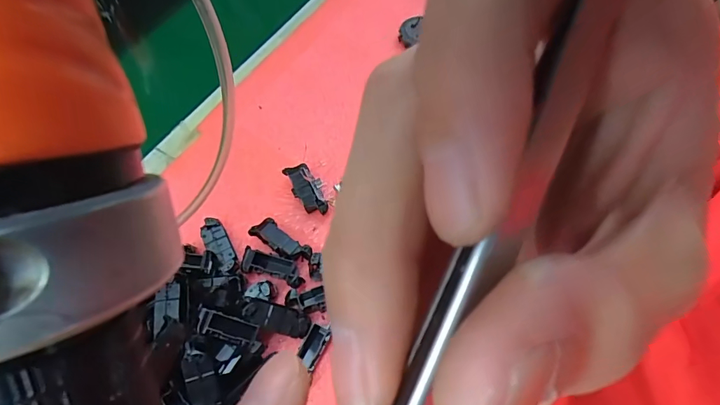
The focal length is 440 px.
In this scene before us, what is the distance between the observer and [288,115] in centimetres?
43.9

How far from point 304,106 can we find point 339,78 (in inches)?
1.93

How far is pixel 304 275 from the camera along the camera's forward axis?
363mm

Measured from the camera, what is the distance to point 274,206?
1.289 ft

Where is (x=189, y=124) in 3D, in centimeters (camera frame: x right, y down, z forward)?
(-17.7, -8.1, 45.1)

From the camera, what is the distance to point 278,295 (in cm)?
35.3

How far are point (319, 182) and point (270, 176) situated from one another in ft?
0.179

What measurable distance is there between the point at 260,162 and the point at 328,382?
20.8 cm

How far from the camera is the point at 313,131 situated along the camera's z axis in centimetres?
43.2

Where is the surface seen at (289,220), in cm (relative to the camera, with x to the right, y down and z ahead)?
(-6.2, 1.6, 38.6)

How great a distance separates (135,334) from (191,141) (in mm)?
201

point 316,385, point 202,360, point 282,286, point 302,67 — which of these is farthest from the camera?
point 302,67

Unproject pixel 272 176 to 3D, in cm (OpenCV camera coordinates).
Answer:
(-8.2, -2.4, 40.7)

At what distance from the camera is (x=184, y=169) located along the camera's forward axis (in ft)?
1.340

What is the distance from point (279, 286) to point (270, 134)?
6.14 inches

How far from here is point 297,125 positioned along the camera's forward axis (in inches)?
17.13

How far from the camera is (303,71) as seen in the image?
0.460 metres

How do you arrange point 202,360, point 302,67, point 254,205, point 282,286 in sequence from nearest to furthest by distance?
point 202,360
point 282,286
point 254,205
point 302,67

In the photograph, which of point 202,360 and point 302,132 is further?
point 302,132

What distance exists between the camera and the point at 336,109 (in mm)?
444

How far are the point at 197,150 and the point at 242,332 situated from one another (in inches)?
7.86

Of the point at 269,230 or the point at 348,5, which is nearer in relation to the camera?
the point at 269,230
